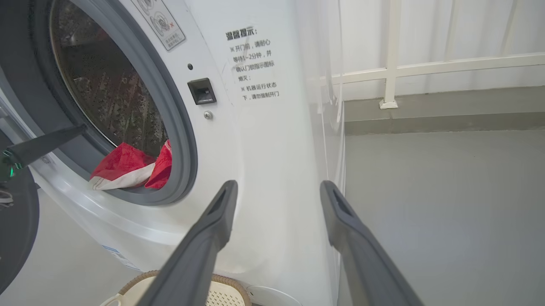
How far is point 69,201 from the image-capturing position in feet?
1.29

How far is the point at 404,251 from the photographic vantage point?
457mm

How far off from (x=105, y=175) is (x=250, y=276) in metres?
0.29

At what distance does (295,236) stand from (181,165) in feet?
0.49

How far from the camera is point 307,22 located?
0.12 meters

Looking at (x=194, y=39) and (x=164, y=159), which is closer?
(x=194, y=39)

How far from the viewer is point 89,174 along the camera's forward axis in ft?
1.11

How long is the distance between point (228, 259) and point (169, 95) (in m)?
0.24

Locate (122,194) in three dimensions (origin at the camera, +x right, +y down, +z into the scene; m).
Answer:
(-0.246, 0.065, 0.335)

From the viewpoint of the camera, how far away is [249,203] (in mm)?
213

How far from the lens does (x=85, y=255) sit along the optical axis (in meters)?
0.65

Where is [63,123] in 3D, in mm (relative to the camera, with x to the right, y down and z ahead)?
(-350, -52, 332)

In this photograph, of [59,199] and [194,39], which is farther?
[59,199]

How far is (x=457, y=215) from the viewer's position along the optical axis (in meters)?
0.50

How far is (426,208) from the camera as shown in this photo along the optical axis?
541 mm

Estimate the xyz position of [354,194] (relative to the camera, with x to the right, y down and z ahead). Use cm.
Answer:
(25.0, 12.2, 63.4)

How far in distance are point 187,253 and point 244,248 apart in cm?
22.6

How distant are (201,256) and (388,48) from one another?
3.006 feet

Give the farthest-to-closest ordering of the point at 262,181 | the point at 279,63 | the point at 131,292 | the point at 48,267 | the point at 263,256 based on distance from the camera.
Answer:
the point at 48,267, the point at 131,292, the point at 263,256, the point at 262,181, the point at 279,63

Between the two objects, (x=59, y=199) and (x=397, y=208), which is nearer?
(x=59, y=199)

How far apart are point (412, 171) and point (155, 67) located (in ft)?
2.44

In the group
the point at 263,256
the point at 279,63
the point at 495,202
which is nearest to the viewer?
the point at 279,63

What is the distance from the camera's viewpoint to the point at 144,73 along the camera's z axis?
18.0 centimetres
